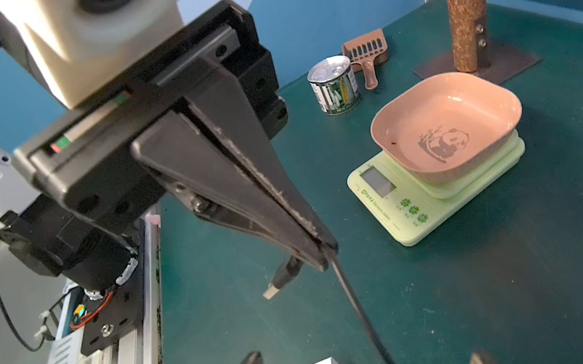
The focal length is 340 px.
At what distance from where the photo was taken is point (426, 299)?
0.30 meters

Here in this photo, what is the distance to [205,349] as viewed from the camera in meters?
0.39

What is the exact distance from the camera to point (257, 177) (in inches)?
5.07

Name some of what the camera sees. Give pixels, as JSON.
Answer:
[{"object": "thin black USB cable", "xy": [377, 345]}]

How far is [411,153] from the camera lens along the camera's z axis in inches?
15.45

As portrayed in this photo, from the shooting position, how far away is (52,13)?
0.265 feet

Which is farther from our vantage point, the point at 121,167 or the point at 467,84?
the point at 467,84

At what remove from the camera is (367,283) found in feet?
1.14

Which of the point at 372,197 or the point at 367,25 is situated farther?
the point at 367,25

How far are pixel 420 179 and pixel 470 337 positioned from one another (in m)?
0.15

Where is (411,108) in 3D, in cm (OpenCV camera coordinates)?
(15.7, -9.0, 42.3)

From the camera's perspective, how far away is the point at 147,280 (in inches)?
19.79

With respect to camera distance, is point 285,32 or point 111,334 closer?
point 111,334

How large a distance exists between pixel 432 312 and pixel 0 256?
0.79m

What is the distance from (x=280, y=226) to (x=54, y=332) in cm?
52.0

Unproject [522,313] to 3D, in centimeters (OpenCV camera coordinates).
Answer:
(19.5, 10.4, 25.5)

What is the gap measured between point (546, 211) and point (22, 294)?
0.74m

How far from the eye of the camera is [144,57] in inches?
5.17
